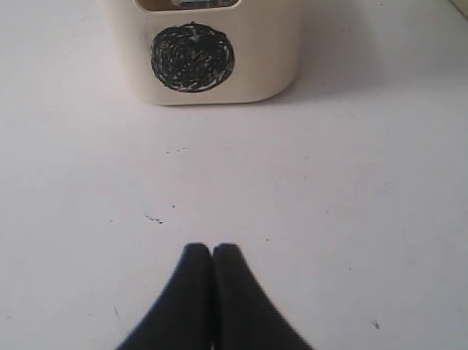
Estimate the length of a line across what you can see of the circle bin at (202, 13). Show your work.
True span ≈ 15.4 cm
Edge pixels: (104, 16), (300, 16)
Span in the image = 300 - 104 = 196 px
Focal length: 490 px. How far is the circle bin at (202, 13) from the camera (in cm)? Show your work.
Distance = focal length * true span / span in the image = 490 * 15.4 / 196 = 38.5 cm
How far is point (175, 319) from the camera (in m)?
0.08
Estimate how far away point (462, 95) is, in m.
0.40
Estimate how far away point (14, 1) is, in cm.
67.0
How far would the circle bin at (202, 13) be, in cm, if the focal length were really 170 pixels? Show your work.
Distance = focal length * true span / span in the image = 170 * 15.4 / 196 = 13.4 cm
